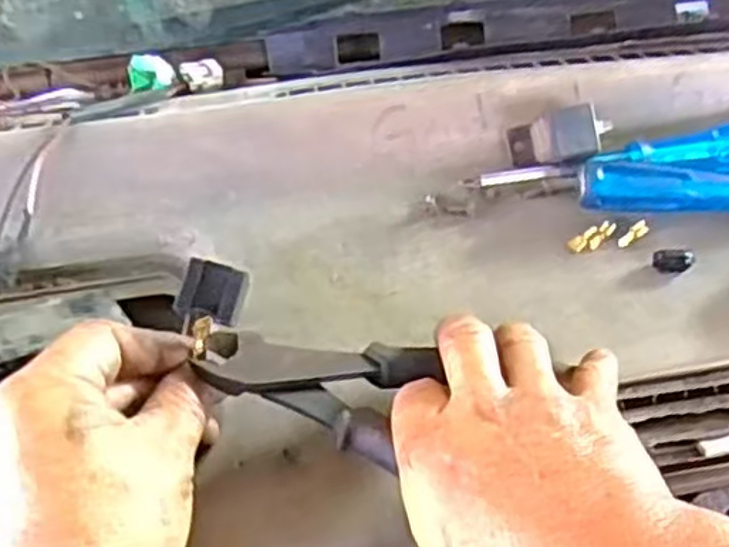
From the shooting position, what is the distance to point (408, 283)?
1.481 feet

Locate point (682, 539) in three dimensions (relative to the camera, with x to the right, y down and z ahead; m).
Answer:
(0.101, 0.085, 0.267)

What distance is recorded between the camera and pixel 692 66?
1.585 ft

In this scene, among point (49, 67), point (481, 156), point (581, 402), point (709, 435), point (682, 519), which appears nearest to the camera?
point (682, 519)

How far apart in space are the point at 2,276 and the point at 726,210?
14.99 inches

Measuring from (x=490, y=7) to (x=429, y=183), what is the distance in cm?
14.5

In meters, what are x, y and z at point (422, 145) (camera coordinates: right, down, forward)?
(0.033, -0.071, 0.491)

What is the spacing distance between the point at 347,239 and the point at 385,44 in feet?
0.565

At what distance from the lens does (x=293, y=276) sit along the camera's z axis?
0.454 meters

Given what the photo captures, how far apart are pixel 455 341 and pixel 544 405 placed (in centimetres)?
5.2

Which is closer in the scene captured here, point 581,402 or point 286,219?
point 581,402

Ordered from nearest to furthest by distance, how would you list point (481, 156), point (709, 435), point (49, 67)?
point (709, 435) < point (481, 156) < point (49, 67)

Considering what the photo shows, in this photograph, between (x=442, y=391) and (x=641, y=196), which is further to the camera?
(x=641, y=196)

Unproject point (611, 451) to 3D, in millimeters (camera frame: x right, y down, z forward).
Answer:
(89, 64, 308)

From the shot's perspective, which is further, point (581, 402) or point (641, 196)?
point (641, 196)

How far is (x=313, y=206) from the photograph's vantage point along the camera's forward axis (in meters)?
0.478

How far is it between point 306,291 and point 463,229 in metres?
0.091

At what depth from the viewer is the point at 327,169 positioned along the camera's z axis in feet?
1.593

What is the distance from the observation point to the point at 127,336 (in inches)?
14.53

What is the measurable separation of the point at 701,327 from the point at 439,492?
0.600 ft

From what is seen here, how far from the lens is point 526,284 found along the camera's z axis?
0.441m

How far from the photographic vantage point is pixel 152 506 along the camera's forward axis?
1.072 feet

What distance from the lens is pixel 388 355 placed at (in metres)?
0.382
